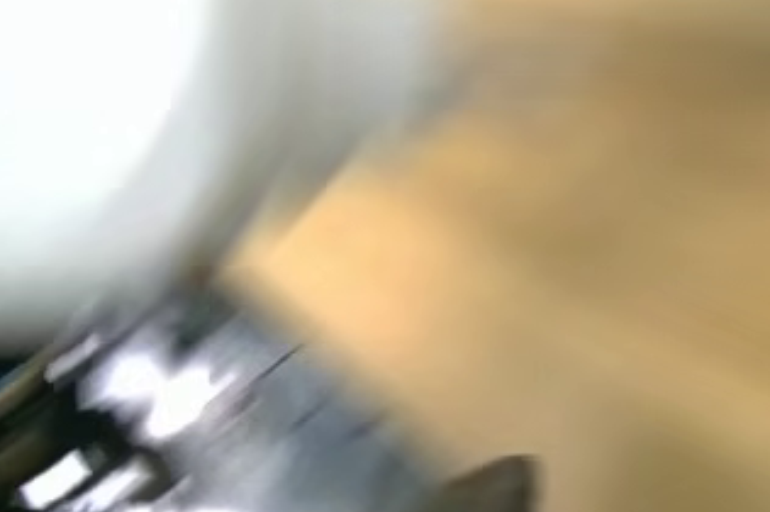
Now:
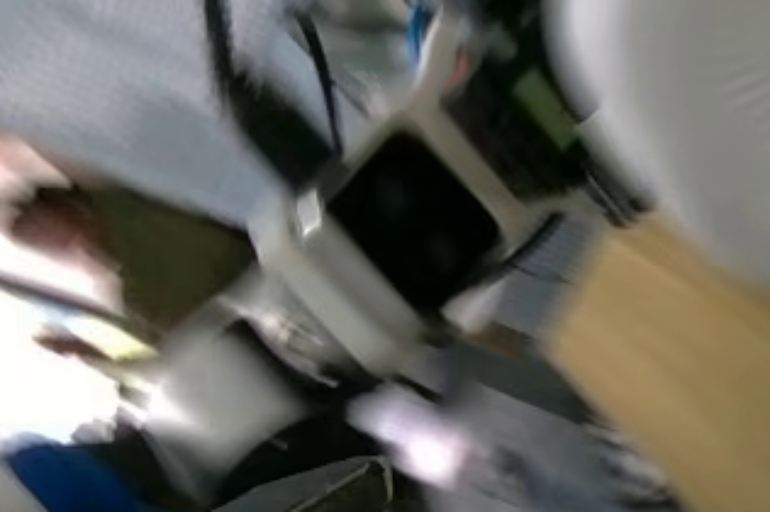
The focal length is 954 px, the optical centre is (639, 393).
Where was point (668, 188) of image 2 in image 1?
moved
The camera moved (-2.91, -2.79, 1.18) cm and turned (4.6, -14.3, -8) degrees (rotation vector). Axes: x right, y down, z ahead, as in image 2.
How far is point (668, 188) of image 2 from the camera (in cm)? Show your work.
Same point in image 1: it moved, so can't triangulate
Depth ≈ 11.8 cm
